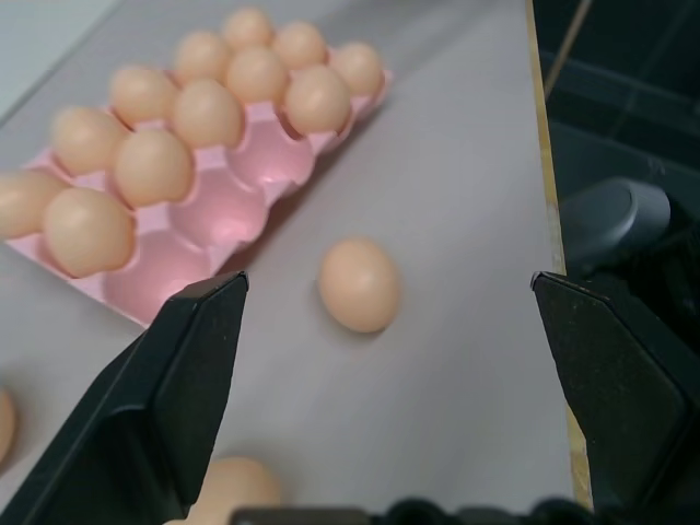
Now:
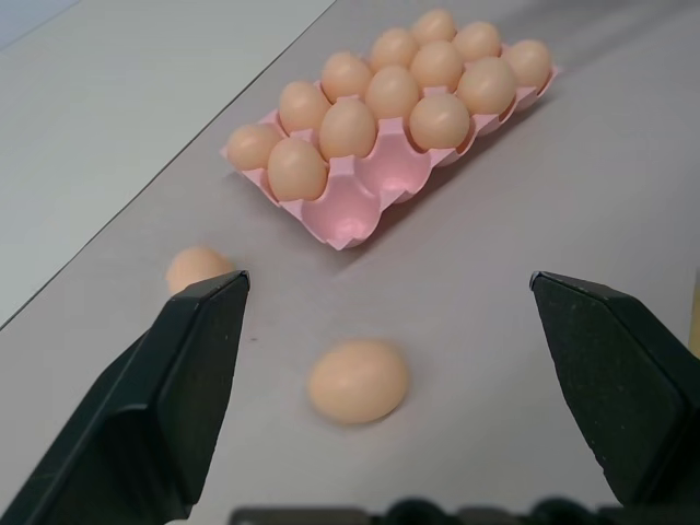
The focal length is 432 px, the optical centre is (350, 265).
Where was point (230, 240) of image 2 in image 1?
[6, 339]
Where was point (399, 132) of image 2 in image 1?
[222, 165]
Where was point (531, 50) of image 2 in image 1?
[358, 55]
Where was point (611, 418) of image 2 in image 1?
on the gripper
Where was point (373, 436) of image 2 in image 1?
out of view
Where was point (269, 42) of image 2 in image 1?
[38, 49]
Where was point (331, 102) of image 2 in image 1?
[131, 128]
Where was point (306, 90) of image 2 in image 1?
[90, 118]
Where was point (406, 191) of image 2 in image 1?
[241, 241]
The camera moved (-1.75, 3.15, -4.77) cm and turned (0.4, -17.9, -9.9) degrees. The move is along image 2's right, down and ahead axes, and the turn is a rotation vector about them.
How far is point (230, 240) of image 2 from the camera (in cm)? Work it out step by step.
In image 1: (6, 339)
Lens distortion: too large to triangulate
Depth by eye: about 29.4 cm
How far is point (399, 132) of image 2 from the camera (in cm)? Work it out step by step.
In image 1: (222, 165)
Lens distortion: small
Without the rotation = (222, 165) rotated by (-0.4, 17.9, 9.9) degrees = (378, 163)
Disparity in y = 163 - 132 = 31 px
Pixels from centre = 163 - 265 = -102 px
Depth = (focal length * move down - pixels from centre * move ahead) / disparity = (432 * 3.15 - (-102) * (-4.77)) / 31 = (1360.8 - 486.54) / 31 = 874.26 / 31 = 28.2 cm
